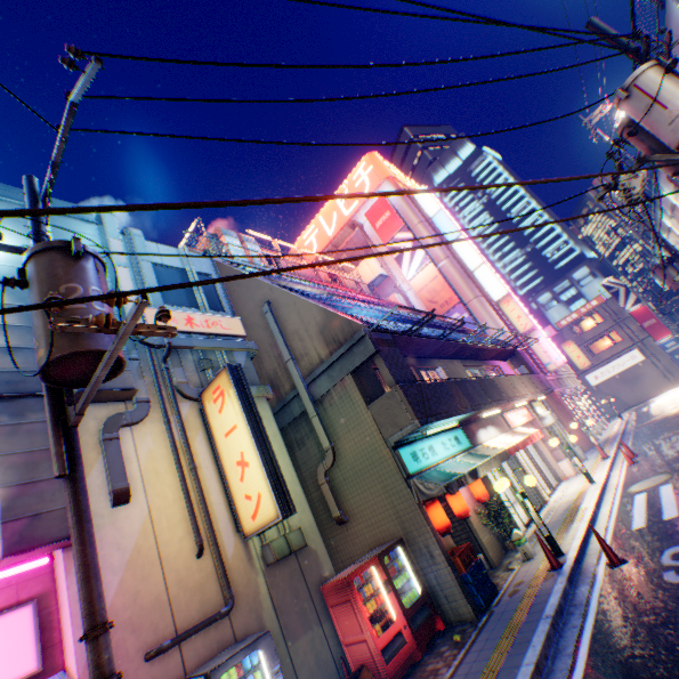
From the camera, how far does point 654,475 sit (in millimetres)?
12517

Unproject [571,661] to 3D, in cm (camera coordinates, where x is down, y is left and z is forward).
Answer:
(493, -355, 547)

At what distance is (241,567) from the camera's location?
281 inches

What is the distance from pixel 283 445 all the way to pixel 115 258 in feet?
21.2

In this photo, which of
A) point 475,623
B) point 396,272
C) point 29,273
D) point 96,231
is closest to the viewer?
point 29,273

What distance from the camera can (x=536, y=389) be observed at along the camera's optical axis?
19.8 meters

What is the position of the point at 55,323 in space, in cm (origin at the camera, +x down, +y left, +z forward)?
(-13, 233, 300)

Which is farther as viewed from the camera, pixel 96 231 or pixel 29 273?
pixel 96 231

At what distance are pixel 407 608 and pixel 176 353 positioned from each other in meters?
8.00

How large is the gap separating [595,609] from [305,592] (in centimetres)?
551

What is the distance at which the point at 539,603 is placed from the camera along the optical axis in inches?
285

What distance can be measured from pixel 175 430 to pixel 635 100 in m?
11.5

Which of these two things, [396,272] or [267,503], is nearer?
[267,503]

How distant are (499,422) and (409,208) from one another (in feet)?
80.4

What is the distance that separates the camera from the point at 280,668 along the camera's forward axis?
5.67 metres

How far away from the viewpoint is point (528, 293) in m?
76.3

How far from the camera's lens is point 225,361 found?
10.2 m

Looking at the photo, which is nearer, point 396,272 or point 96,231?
point 96,231

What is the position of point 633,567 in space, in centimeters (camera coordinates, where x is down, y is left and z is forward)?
(460, -593, 724)

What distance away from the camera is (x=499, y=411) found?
605 inches

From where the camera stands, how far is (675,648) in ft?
15.5

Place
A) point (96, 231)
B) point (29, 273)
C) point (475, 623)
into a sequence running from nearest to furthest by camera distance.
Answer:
1. point (29, 273)
2. point (475, 623)
3. point (96, 231)

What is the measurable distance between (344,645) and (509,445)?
876 centimetres
